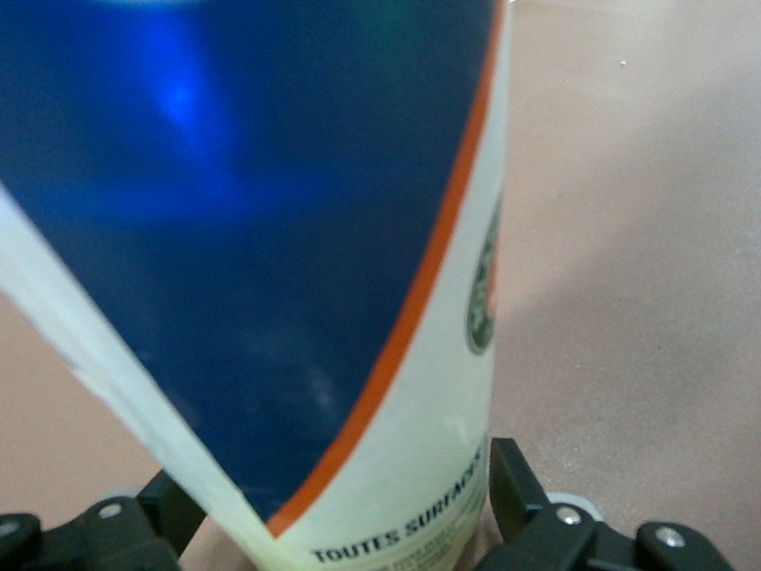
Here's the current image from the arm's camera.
The TCP must translate sideways to align with the can, by 0.3 cm to the left.
From the hand camera's perspective, the can is offset from the gripper centerline by 8.2 cm up.
